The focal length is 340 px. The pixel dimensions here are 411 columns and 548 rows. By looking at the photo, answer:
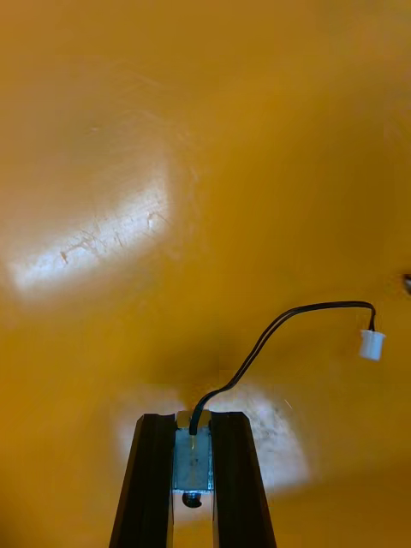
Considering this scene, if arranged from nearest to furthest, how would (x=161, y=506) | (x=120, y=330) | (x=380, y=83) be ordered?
(x=161, y=506), (x=380, y=83), (x=120, y=330)

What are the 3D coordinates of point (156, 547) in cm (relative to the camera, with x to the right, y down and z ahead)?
(-0.8, 5.3, 6.3)

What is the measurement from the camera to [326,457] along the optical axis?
121 mm

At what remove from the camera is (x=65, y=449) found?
0.126 meters

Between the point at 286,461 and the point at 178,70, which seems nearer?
the point at 178,70

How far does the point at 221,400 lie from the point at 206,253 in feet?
0.172

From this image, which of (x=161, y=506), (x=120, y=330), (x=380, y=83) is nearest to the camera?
(x=161, y=506)

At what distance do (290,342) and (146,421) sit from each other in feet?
0.170

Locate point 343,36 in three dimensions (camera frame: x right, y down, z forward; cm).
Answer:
(4.0, -6.3, 9.1)

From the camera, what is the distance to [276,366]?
0.373ft

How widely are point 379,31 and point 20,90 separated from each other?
103 mm

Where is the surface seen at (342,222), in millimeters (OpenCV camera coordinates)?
(44, -13, 102)

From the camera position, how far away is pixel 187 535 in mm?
132

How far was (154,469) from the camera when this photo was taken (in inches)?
3.17

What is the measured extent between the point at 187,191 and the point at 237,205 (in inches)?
0.63

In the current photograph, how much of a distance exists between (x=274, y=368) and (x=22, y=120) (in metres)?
0.112

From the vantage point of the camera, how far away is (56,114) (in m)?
0.100

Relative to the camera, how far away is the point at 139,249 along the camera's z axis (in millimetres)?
107

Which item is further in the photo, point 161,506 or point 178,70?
point 178,70

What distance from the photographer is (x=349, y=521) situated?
0.126m

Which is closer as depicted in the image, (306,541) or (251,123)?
(251,123)

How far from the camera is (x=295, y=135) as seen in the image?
0.319 ft

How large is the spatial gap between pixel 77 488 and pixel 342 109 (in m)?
0.163
